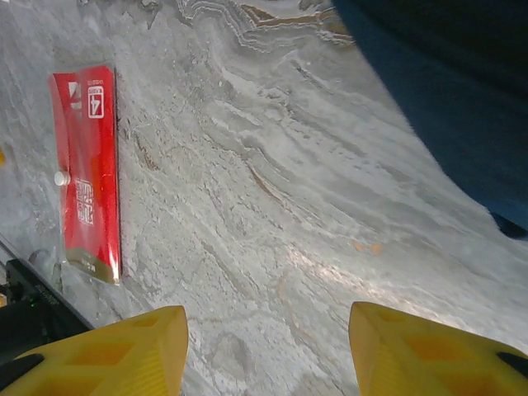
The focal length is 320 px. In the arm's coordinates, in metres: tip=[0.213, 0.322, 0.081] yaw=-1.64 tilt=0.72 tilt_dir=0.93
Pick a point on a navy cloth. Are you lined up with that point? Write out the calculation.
Navy cloth: at (451, 66)
Spot straight below the gripper: (351, 268)
Error right in the image ~ 0.039 m
Error up in the image ~ 0.079 m
Image right, in the arm's axes = (cos(yaw), sin(yaw)) = (cos(-1.64), sin(-1.64)) = (-0.069, -0.998)
Image up, in the arm's axes = (-sin(yaw), cos(yaw)) = (0.998, -0.069)
Move = error right * image right + error up * image up = 0.039 * (-0.069, -0.998) + 0.079 * (0.998, -0.069) = (0.076, -0.044) m
Goal = tip + move = (0.213, 0.322) + (0.076, -0.044) = (0.289, 0.278) m
Distance to move = sqrt(0.076**2 + (-0.044)**2) = 0.088 m
Lined up (within 0.02 m)? 0.088 >= 0.02, so no
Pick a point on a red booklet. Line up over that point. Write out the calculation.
Red booklet: at (83, 94)
Spot straight below the gripper: (351, 268)
Error right in the image ~ -0.201 m
Error up in the image ~ 0.105 m
Image right, in the arm's axes = (cos(yaw), sin(yaw)) = (cos(-1.64), sin(-1.64)) = (-0.069, -0.998)
Image up, in the arm's axes = (-sin(yaw), cos(yaw)) = (0.998, -0.069)
Move = error right * image right + error up * image up = -0.201 * (-0.069, -0.998) + 0.105 * (0.998, -0.069) = (0.119, 0.193) m
Goal = tip + move = (0.213, 0.322) + (0.119, 0.193) = (0.332, 0.515) m
Distance to move = sqrt(0.119**2 + 0.193**2) = 0.227 m
Lined up already (within 0.02 m)? 0.227 >= 0.02, so no
